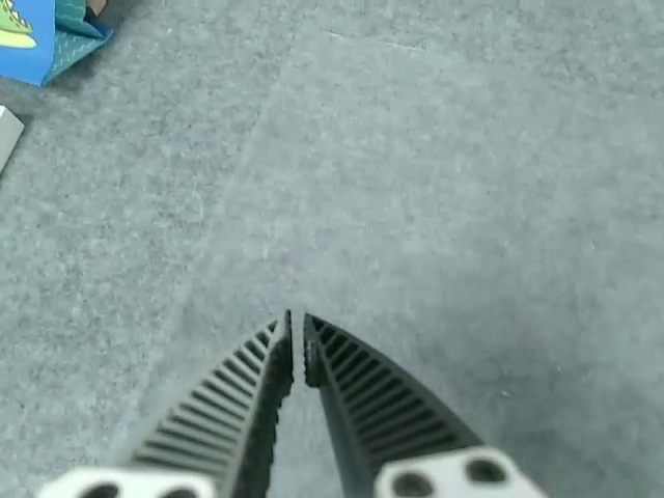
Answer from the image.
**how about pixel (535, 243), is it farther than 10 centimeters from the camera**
Yes

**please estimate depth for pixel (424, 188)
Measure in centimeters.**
30.9 centimeters

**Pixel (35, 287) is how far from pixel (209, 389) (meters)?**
0.252 meters

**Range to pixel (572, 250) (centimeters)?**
28.8 centimeters

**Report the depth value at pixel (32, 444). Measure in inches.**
10.2 inches

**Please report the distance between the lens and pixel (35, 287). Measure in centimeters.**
29.3 centimeters

